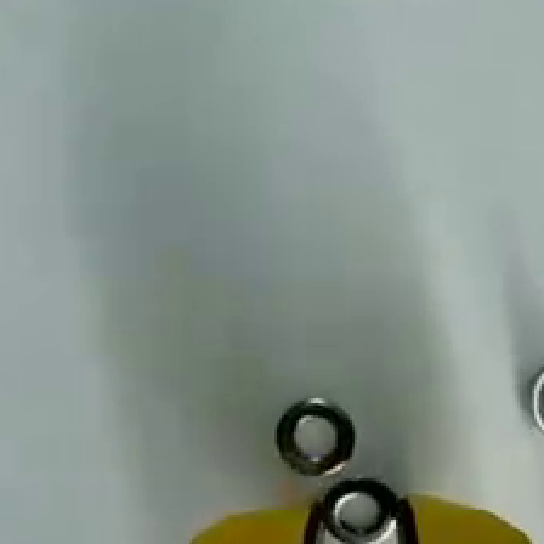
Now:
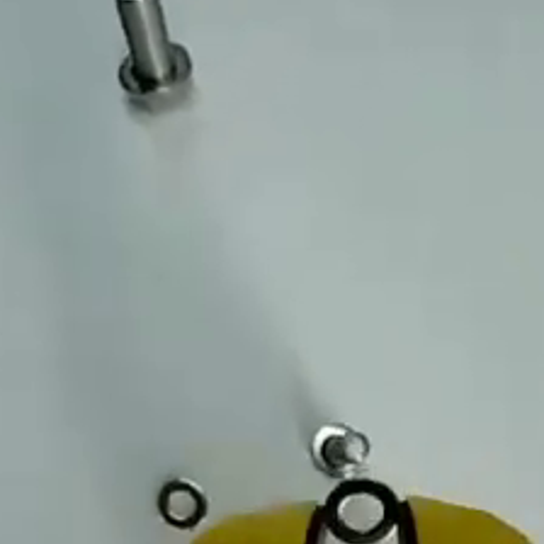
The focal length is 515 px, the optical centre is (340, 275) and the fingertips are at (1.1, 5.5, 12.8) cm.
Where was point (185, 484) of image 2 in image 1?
[321, 408]
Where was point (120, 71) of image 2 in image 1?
out of view
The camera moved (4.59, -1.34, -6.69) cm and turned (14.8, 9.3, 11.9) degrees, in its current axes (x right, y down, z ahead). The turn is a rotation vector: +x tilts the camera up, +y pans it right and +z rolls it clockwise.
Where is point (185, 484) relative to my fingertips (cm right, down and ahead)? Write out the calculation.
Same point in image 1: (321, 408)
Lens distortion: too large to triangulate
Estimated depth ~ 17.7 cm
Right of the camera ~ -5.9 cm
Down from the camera ~ 8.0 cm
Offset = (right, down, depth) - fingertips = (-5.9, 8.0, 17.7) - (1.1, 5.5, 12.8) = (-7.0, 2.5, 4.9) cm
If I closed now, would that point be between the fingertips? no
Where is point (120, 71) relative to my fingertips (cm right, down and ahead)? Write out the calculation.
Same point in image 1: out of view, so can't triangulate
Estimated depth ~ 22.3 cm
Right of the camera ~ -10.9 cm
Down from the camera ~ -10.0 cm
Offset = (right, down, depth) - fingertips = (-10.9, -10.0, 22.3) - (1.1, 5.5, 12.8) = (-12.0, -15.5, 9.5) cm
If I closed now, would that point be between the fingertips? no
